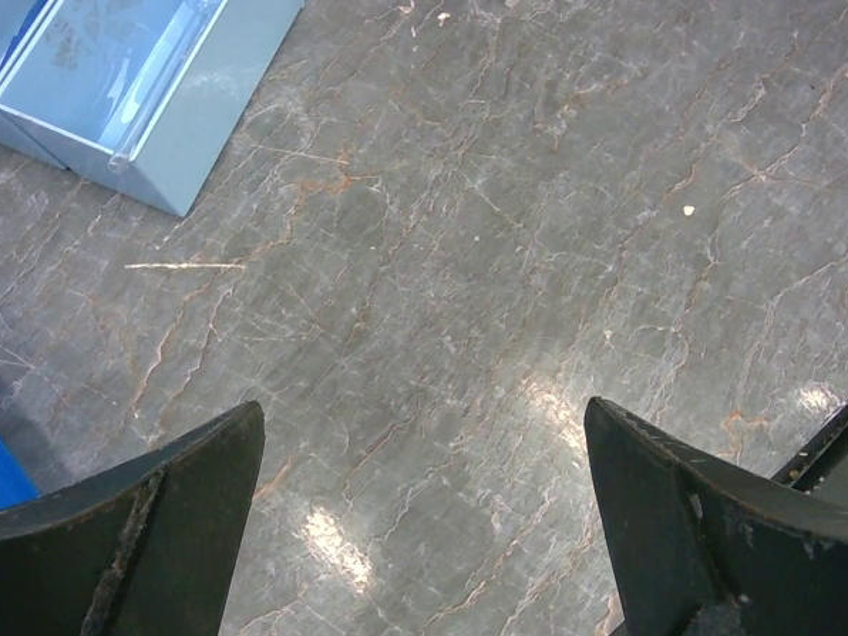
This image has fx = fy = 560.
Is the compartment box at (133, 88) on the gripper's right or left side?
left
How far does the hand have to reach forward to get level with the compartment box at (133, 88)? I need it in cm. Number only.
25.4
